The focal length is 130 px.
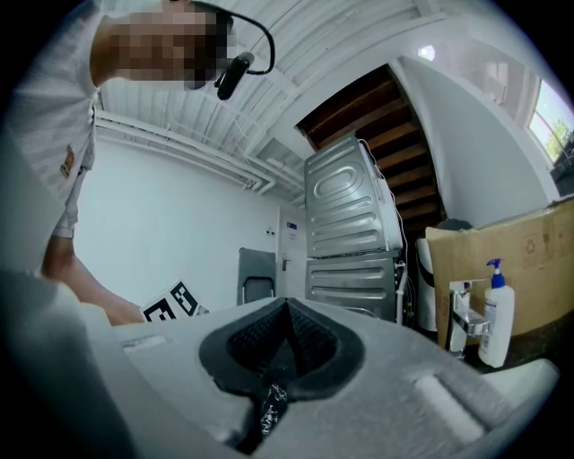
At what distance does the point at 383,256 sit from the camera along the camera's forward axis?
0.532 meters

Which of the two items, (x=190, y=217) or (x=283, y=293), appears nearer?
(x=190, y=217)

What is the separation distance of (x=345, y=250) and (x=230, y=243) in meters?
1.756

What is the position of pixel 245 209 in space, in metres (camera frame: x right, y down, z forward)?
(-0.748, -0.334, 2.283)

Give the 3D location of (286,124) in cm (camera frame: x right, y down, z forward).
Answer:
(-2.0, -122.4, 135.6)

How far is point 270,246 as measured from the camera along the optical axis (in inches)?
96.81

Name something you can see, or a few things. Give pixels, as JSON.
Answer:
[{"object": "faucet", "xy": [466, 326]}]

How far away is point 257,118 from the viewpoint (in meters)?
1.463

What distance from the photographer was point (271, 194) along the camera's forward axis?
2.778 metres

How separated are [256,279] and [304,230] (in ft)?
5.557

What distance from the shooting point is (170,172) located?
1542 millimetres

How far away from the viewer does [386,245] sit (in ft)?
1.770

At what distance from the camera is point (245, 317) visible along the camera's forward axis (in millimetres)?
67

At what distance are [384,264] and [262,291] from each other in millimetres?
1863

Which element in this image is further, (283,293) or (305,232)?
(305,232)

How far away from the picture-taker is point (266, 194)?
2697 mm

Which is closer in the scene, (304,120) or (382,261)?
(382,261)

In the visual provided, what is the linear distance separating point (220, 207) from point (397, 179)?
8.458ft
